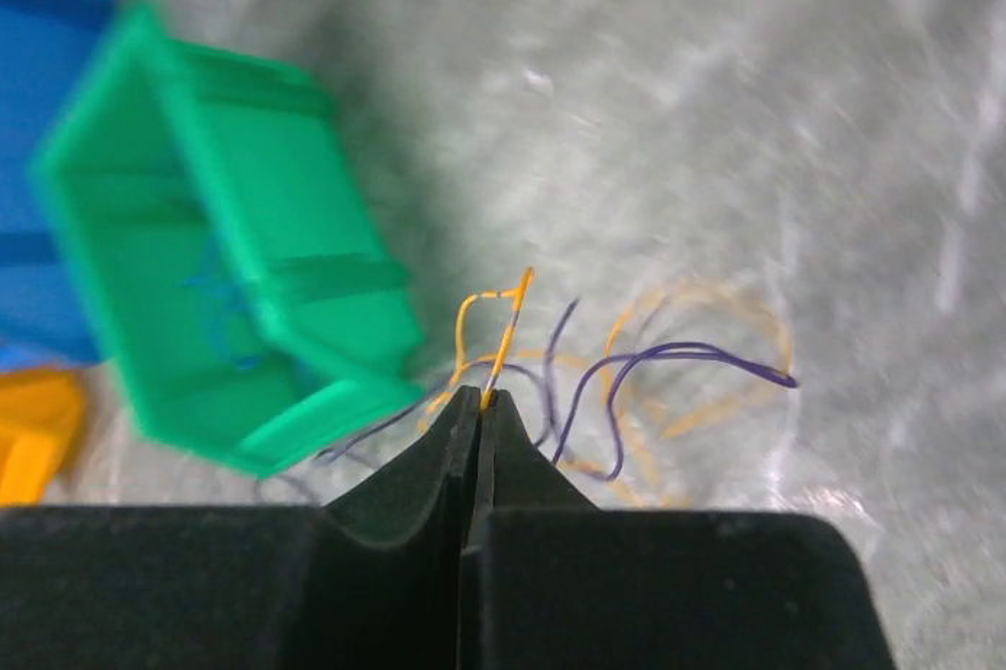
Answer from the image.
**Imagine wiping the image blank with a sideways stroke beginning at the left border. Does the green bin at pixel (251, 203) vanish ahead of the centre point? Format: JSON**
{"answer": "yes"}

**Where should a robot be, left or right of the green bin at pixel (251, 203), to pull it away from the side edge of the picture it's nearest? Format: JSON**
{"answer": "right"}

